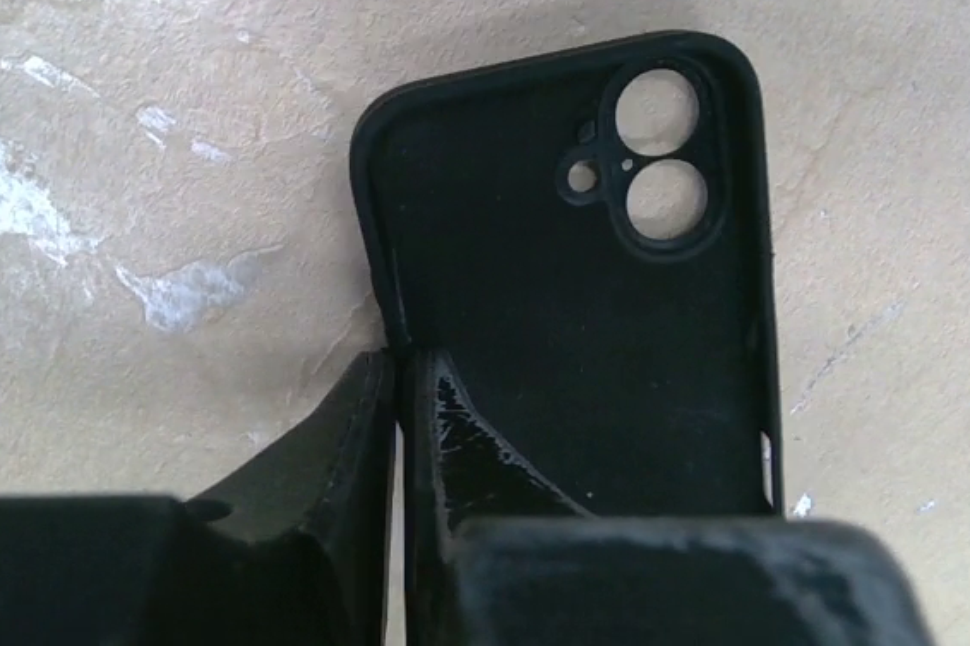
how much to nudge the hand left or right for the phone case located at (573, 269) 1.3 inches to the right.
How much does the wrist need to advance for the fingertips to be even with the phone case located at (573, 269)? Around 0.6 inches.
